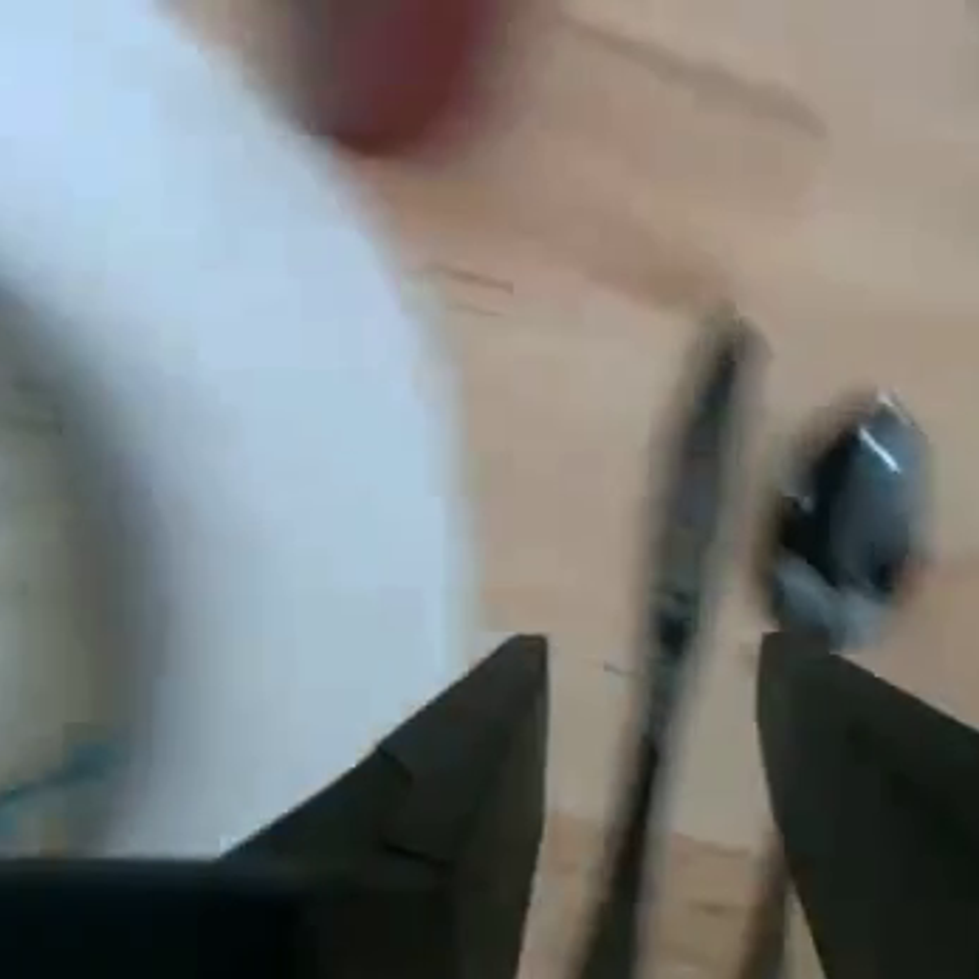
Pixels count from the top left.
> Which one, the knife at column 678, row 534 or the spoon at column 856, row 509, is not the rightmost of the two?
the knife
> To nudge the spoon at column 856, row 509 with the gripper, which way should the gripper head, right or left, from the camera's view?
right
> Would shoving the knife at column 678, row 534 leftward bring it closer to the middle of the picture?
yes
